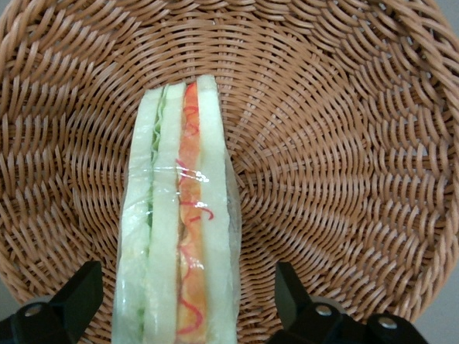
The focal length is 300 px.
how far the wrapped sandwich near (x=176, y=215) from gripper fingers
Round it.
roughly 2 in
